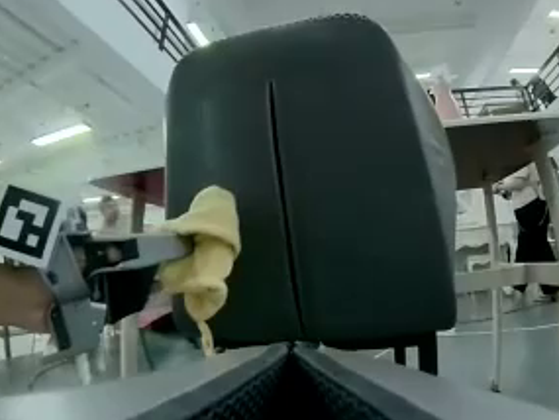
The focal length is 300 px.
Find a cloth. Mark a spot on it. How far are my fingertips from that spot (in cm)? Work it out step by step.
Where the fingertips would meet: at (277, 336), depth ≈ 10.7 cm
Cloth: at (206, 246), depth ≈ 30.4 cm
Ahead = object depth - fingertip depth = 30.4 - 10.7 = 19.7 cm
Right of the fingertips ≈ -8.7 cm
Down from the fingertips ≈ 0.0 cm
Distance = √(ahead² + right² + down²) = √(19.7² + (-8.7)² + 0.0²) = 21.5 cm
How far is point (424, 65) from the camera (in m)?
7.915
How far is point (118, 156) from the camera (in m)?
4.830
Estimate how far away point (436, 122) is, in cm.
37.7
